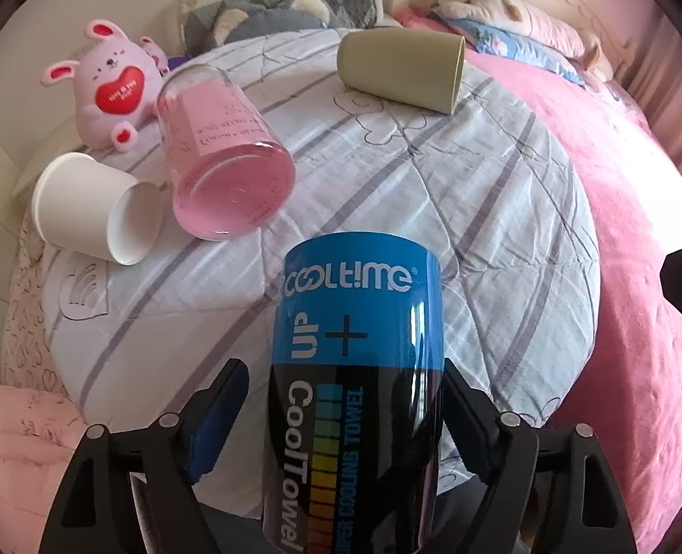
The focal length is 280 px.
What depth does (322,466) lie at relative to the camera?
0.064 meters

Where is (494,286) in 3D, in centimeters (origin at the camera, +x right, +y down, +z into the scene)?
(8.8, 0.5, 14.5)

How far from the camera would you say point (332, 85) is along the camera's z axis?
0.232m

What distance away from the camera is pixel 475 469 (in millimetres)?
66

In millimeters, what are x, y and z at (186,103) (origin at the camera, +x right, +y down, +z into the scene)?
(-89, -101, 123)

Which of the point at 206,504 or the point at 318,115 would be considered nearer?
the point at 206,504

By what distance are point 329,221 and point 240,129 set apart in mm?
73

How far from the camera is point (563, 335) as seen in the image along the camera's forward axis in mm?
133

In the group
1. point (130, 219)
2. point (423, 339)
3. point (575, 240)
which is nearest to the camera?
point (423, 339)

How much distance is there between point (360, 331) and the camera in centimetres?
7.8

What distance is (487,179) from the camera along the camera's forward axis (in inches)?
7.06

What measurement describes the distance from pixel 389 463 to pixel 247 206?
0.137 metres

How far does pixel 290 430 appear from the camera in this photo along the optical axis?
0.237ft

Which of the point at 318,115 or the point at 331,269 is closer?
the point at 331,269

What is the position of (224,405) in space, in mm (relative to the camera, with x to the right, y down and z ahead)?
(-41, 45, 86)

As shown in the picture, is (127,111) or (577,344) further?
(127,111)

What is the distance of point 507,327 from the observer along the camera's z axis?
0.136m

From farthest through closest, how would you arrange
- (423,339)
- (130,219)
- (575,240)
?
1. (575,240)
2. (130,219)
3. (423,339)

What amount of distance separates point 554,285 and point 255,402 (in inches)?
7.44

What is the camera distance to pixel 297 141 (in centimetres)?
19.5

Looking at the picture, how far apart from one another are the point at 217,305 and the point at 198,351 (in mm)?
27

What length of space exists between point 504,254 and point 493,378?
7.5cm

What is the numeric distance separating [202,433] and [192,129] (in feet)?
0.435
